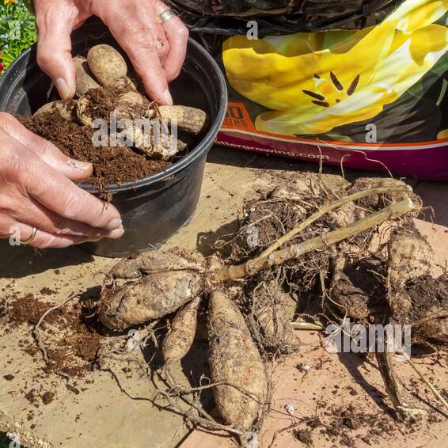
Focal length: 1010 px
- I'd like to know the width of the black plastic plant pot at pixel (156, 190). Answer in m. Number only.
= 0.18
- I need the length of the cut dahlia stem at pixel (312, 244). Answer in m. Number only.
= 0.17
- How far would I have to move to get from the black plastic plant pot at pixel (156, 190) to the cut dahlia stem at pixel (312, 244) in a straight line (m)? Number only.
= 0.12
